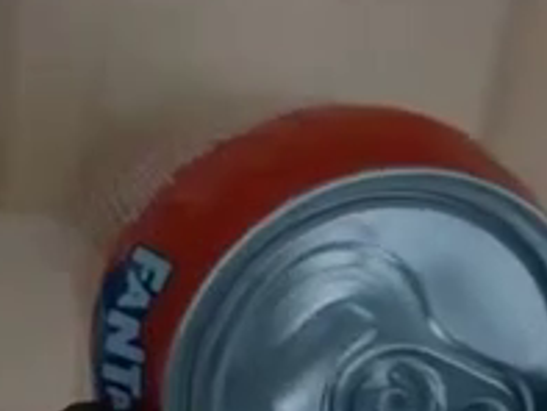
| camera-nearest of the surface at (523, 195) and the surface at (237, 68) | the surface at (523, 195) |
| the red soda can located at (345, 395) depth estimate | 4 inches |
| the surface at (401, 406) observed depth | 4 inches |
| camera range to the surface at (326, 348) | 4 inches |
